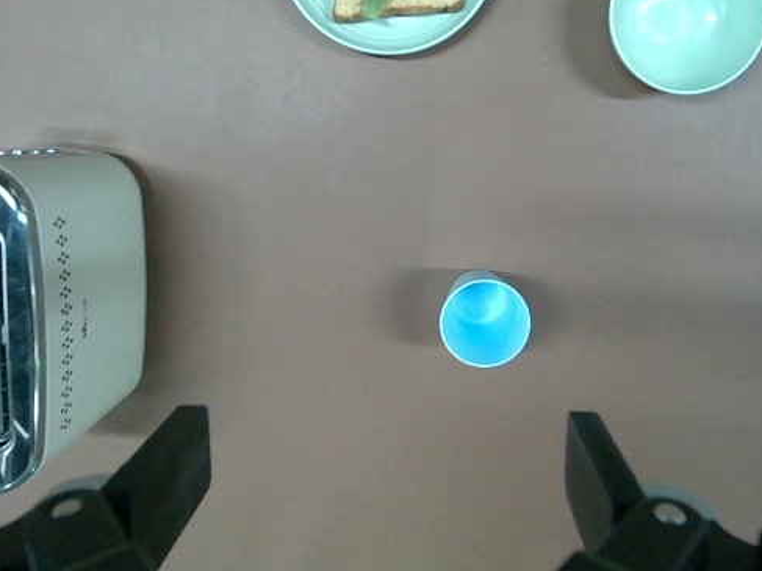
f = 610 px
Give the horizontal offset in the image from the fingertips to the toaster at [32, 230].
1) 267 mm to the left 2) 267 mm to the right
1
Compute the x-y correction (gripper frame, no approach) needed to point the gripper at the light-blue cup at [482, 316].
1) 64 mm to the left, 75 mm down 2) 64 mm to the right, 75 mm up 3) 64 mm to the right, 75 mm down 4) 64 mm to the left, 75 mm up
3
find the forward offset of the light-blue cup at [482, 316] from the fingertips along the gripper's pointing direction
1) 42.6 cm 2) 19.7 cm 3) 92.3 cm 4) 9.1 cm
1
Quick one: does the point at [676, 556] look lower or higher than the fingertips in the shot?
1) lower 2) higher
1
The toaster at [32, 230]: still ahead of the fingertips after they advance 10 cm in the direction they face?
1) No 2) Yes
2
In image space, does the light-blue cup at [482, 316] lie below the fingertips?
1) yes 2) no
2
